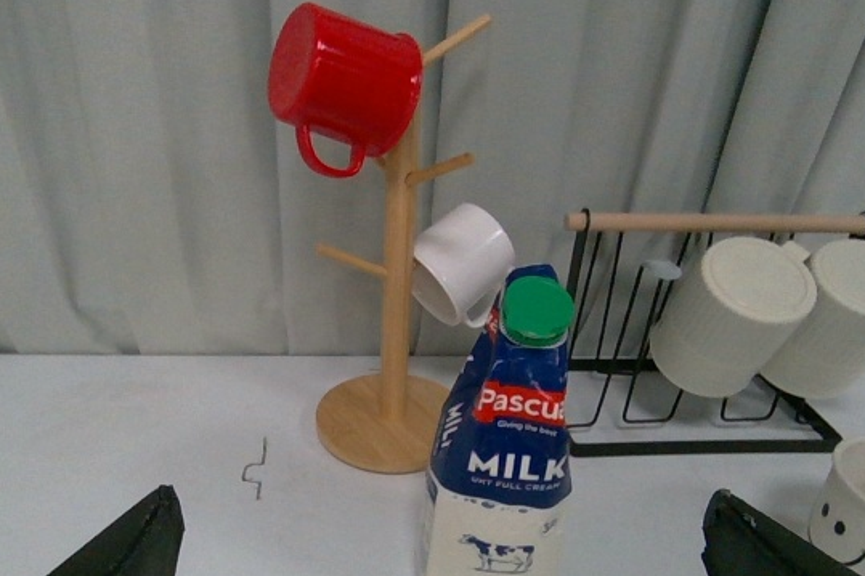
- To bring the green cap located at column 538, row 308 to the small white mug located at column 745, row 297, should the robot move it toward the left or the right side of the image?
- Right
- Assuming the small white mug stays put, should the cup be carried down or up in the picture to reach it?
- Down
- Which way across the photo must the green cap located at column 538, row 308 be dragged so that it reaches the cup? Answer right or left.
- Left
